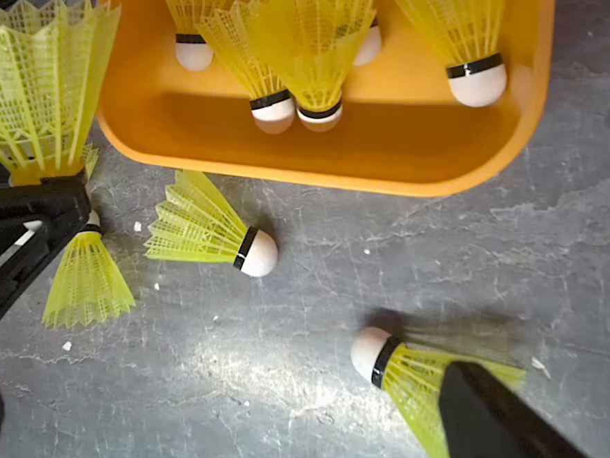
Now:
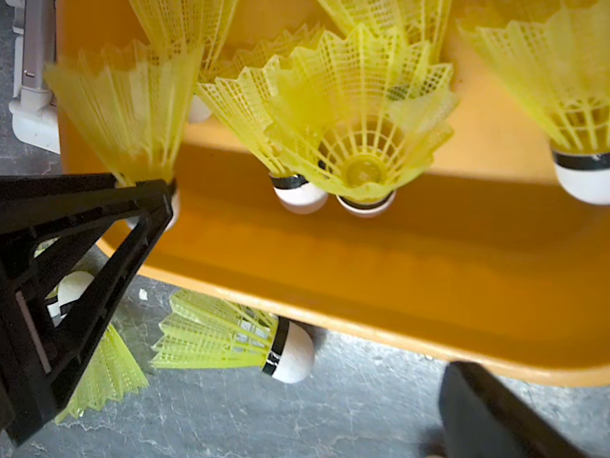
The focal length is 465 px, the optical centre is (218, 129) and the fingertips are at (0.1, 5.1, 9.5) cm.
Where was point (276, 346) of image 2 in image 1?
[244, 246]
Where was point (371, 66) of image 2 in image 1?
[323, 9]
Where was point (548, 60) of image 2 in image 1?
out of view
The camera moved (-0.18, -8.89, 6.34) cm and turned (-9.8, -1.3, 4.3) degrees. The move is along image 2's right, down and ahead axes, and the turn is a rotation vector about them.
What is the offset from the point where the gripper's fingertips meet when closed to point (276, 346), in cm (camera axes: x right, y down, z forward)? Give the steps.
Same point in image 1: (244, 246)
Lens distortion: small
Without the rotation = (244, 246) rotated by (9.8, 1.3, -4.3) degrees = (259, 162)
Disparity in y = 162 - 346 = -184 px
Pixels from centre = 162 - 129 = 33 px
Depth = (focal length * move down - pixels from centre * move ahead) / disparity = (465 * (-8.89) - 33 * 6.34) / (-184) = (-4133.85 - 209.22) / (-184) = -4343.07 / (-184) = 23.6 cm
Right of the camera ~ 2.9 cm
Down from the camera ~ 10.3 cm
Offset = (right, down, depth) - fingertips = (2.9, 10.3, 23.6) - (0.1, 5.1, 9.5) = (2.8, 5.2, 14.1) cm
Is that point where the fingertips would close? no
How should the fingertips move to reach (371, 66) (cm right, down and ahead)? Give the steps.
Same point in image 1: (323, 9)
Lens distortion: small
Without the rotation = (323, 9) rotated by (9.8, 1.3, -4.3) degrees = (328, -90)
Disparity in y = -90 - 66 = -156 px
Pixels from centre = -90 - 129 = -219 px
Depth = (focal length * move down - pixels from centre * move ahead) / disparity = (465 * (-8.89) - (-219) * 6.34) / (-156) = (-4133.85 - (-1388.46)) / (-156) = -2745.39 / (-156) = 17.6 cm
Right of the camera ~ 5.8 cm
Down from the camera ~ -2.2 cm
Offset = (right, down, depth) - fingertips = (5.8, -2.2, 17.6) - (0.1, 5.1, 9.5) = (5.7, -7.3, 8.1) cm
Is that point where the fingertips would close? no
